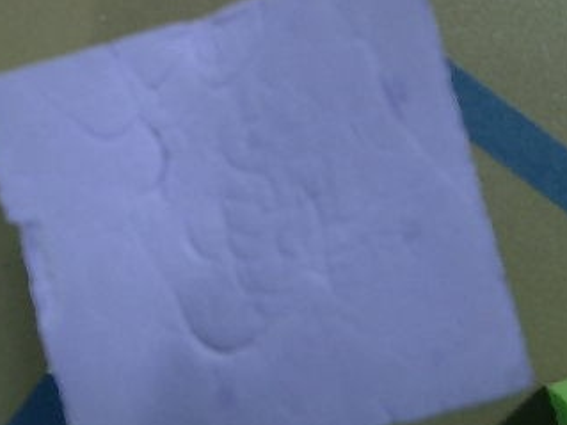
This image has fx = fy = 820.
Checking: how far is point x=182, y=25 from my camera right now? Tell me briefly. I'd say 10.5 cm.
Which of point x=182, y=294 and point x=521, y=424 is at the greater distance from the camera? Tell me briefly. It's point x=521, y=424.
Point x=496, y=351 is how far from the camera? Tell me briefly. The depth is 10.7 cm.
